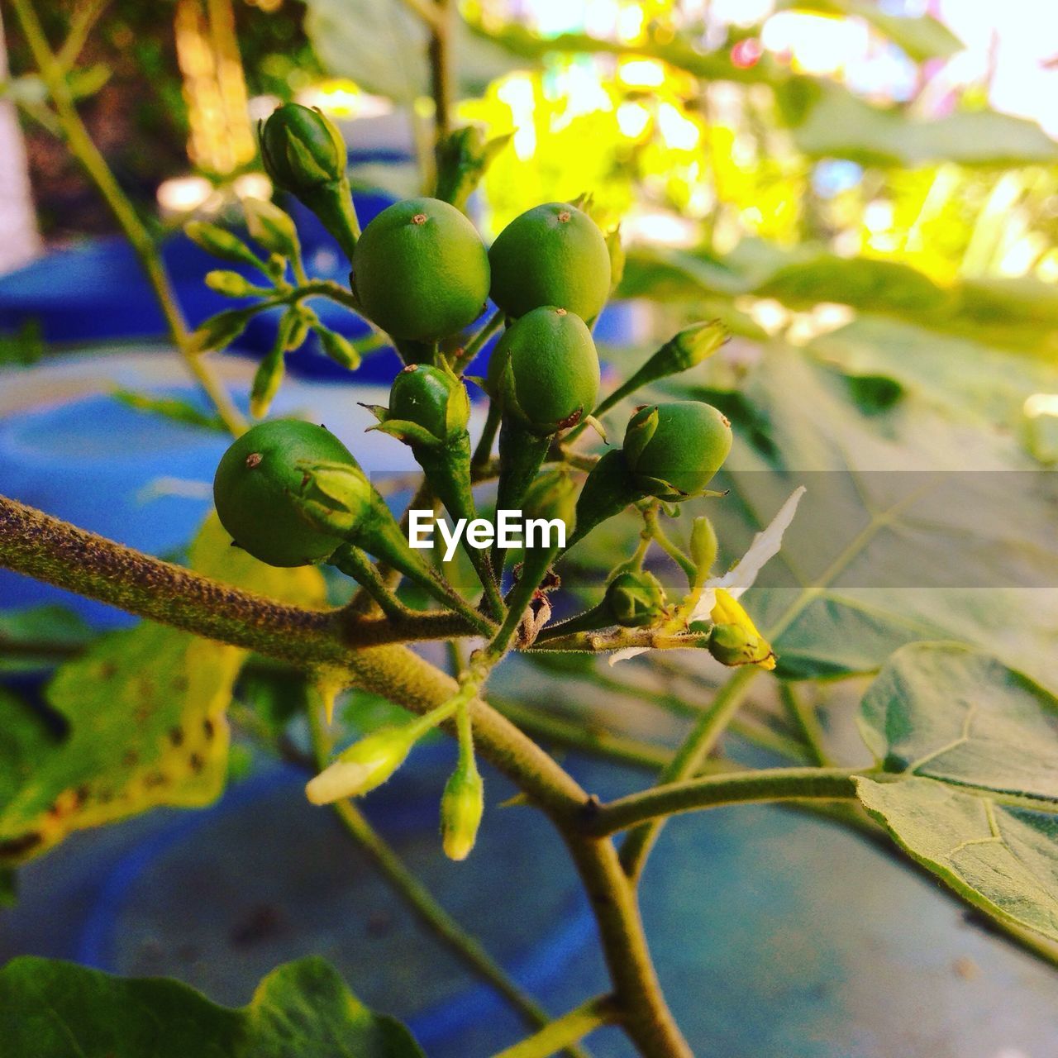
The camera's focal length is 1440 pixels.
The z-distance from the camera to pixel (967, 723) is 16.4 cm.
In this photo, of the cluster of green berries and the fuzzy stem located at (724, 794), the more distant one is the fuzzy stem.
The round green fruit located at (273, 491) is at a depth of 11.1 cm.
